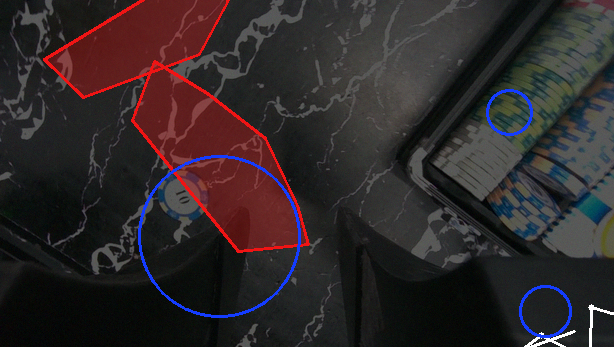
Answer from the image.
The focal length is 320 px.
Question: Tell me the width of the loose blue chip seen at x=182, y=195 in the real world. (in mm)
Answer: approx. 41 mm

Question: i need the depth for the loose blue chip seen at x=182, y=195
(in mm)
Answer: approx. 240 mm

